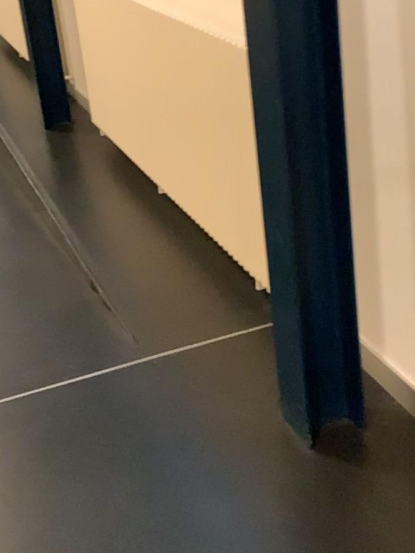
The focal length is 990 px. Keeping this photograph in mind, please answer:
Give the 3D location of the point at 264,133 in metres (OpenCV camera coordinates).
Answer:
(0.12, -0.31, 2.12)

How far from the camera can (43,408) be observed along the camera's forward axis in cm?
269

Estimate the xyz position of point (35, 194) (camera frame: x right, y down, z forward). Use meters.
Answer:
(-0.78, -0.37, 4.45)

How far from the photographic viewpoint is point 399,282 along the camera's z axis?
239 centimetres

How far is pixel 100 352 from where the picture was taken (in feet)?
9.71

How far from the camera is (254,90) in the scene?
2.12 metres

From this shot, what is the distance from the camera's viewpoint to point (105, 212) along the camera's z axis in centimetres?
398

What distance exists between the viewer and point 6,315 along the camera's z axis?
3.31 m

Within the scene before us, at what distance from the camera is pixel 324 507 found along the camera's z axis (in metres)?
2.20

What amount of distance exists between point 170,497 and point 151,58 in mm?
1808

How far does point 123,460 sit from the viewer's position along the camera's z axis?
7.99ft

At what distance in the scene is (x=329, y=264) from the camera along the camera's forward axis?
7.24ft

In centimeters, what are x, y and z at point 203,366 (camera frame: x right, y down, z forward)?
(-1, 25, 280)
